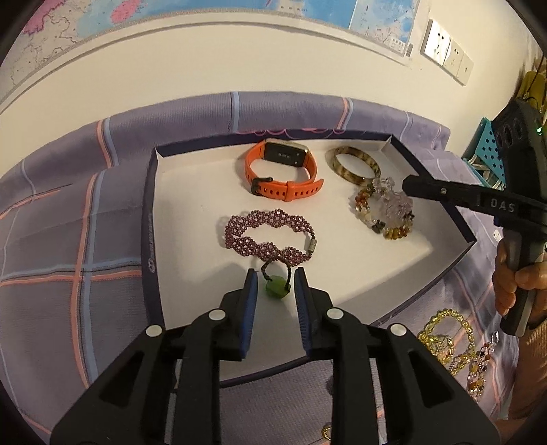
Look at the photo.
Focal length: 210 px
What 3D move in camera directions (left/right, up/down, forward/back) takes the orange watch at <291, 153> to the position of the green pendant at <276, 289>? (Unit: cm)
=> left 1.5, then down 10.7, then back 7.0
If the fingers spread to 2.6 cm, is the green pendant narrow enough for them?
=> Yes
